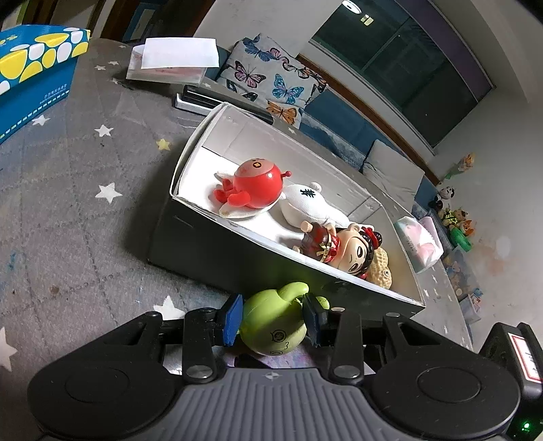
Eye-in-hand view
Query: Give the depth of the spot at (471, 287) relative to the camera. (Unit: metres)
Result: It's 1.50 m away.
Query: Looking at this photo, what's the depth of the spot at (485, 306), in metres?
Result: Maybe 1.49 m.
Query: How far away does the spot at (188, 308) sit from the point where this was shot, in metres?
Result: 0.17 m, roughly.
Query: Does the spot at (458, 167) or the spot at (106, 167) sit farther from the camera?
Result: The spot at (458, 167) is farther.
Query: Where along the depth axis is the spot at (349, 77), counting from the camera, in metres?
Result: Close to 2.02 m.
